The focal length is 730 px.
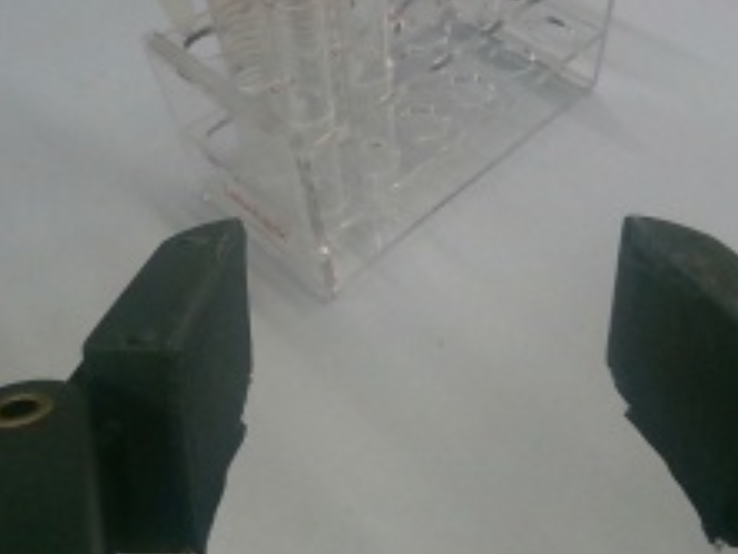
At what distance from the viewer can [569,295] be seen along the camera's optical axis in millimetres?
247

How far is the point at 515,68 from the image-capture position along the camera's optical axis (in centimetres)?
27.6

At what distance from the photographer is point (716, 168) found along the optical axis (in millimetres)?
277

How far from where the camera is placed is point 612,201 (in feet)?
0.889

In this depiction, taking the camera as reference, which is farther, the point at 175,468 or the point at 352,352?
the point at 352,352

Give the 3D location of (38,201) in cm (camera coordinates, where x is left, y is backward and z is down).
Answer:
(13.4, -29.6, -3.0)

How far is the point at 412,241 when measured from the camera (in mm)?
267

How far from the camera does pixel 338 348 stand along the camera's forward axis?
0.242 meters

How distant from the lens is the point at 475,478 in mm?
211

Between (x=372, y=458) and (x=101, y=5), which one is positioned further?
(x=101, y=5)

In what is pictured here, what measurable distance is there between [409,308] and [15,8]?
0.288 meters

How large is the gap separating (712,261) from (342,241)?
0.160m

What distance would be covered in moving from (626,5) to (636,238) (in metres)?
0.292

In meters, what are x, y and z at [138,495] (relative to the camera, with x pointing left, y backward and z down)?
(0.025, -0.079, 0.024)

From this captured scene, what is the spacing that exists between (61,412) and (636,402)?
7.2cm

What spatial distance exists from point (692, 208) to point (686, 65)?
86 millimetres

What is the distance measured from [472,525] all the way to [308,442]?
2.17 inches

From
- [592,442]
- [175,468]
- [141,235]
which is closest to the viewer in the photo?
[175,468]

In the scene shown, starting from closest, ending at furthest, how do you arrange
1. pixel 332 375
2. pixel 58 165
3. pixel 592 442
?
pixel 592 442
pixel 332 375
pixel 58 165

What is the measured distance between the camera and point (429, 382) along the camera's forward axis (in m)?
0.232

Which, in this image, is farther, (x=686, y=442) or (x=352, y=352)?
(x=352, y=352)

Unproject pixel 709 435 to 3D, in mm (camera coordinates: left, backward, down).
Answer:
(-39, -83, 18)

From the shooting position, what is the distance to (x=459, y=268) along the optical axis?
25.8 centimetres
